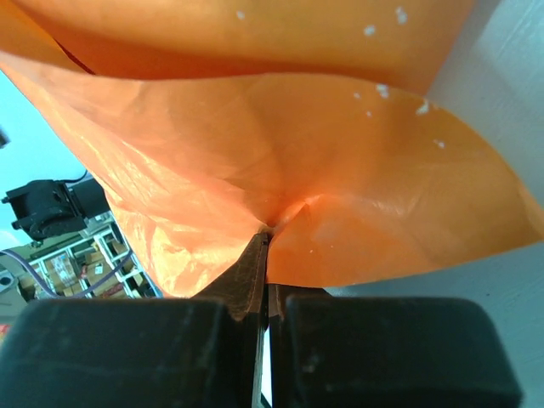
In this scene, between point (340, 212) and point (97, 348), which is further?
point (340, 212)

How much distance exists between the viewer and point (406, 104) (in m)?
0.074

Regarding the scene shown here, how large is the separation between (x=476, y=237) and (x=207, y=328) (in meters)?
0.068

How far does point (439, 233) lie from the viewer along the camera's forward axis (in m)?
0.083

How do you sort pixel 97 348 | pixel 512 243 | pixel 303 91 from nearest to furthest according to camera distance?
pixel 97 348, pixel 512 243, pixel 303 91

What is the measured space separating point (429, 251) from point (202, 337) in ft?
0.236

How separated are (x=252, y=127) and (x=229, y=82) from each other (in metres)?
0.015

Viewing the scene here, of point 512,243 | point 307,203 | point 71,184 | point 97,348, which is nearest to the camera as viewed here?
point 97,348

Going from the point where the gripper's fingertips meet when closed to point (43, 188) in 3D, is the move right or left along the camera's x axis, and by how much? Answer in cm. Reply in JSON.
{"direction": "left", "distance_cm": 34.8}

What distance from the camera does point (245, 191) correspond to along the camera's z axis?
12.8 cm

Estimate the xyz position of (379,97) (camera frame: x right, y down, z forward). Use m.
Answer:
(0.025, -0.025, 0.078)

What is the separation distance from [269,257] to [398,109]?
0.206 feet

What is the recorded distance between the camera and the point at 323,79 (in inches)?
3.37

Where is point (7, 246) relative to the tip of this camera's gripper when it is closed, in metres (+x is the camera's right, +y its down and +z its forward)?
(-0.390, 0.045, 0.337)

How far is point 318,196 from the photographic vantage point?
4.41 inches

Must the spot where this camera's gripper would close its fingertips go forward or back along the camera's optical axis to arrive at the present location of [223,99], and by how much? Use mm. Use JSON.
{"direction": "back", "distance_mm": 43}

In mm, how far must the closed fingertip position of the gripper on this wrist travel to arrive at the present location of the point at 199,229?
39

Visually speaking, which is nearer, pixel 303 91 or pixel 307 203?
pixel 303 91

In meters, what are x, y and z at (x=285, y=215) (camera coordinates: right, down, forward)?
(0.005, 0.005, 0.129)

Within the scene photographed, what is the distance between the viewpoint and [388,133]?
0.081 metres

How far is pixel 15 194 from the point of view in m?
0.487

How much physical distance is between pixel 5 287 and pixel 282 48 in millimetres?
1156

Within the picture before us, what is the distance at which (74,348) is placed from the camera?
3.1 cm

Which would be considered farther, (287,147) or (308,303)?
(287,147)

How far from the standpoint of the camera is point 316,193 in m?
0.112

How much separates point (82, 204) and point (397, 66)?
56.6 cm

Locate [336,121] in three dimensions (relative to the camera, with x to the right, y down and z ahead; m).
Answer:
(0.017, -0.022, 0.090)
